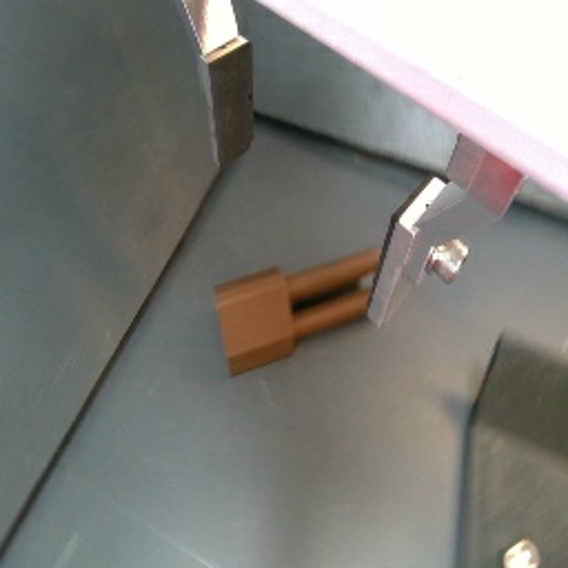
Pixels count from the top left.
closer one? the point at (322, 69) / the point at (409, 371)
the point at (409, 371)

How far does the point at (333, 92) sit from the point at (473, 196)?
approx. 22.5 cm

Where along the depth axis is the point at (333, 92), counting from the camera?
approx. 29.1 cm

